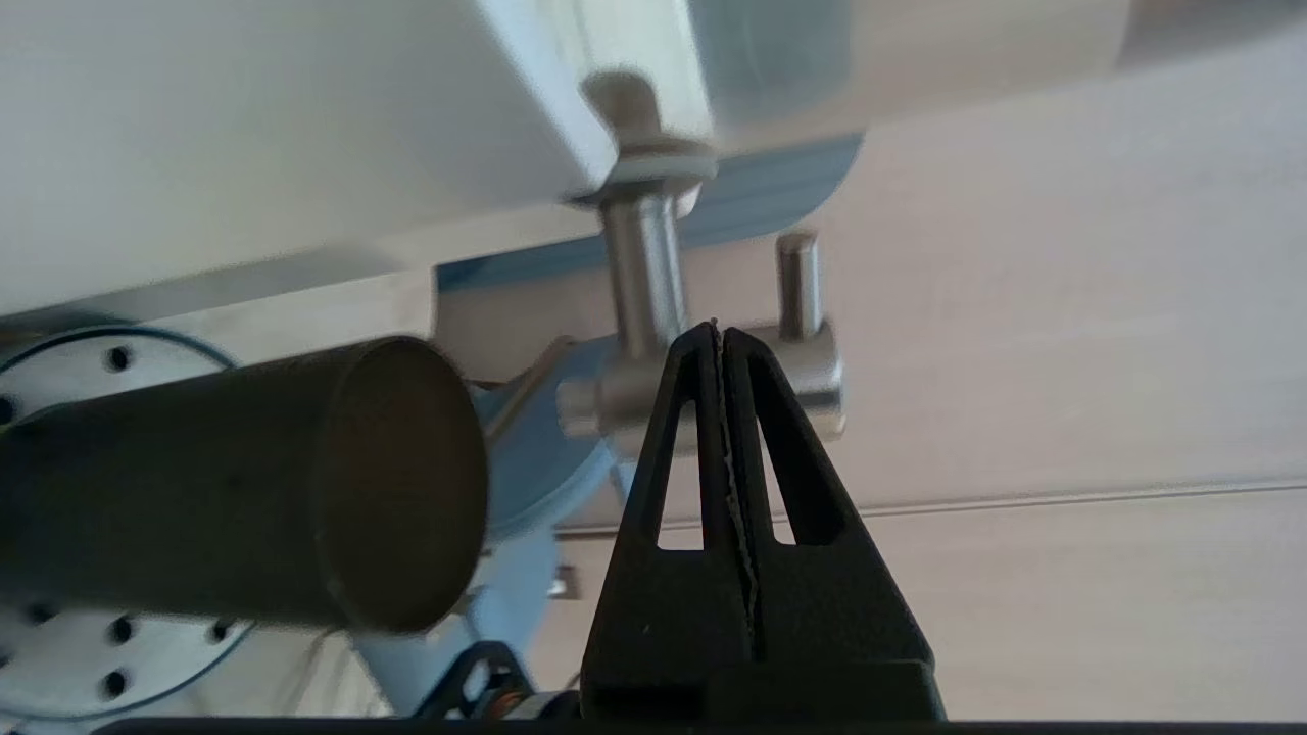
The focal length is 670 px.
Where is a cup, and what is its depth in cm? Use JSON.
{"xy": [256, 480], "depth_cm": 15.4}
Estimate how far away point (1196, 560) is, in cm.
101.9
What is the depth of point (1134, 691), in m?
1.11
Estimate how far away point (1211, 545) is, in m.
1.01
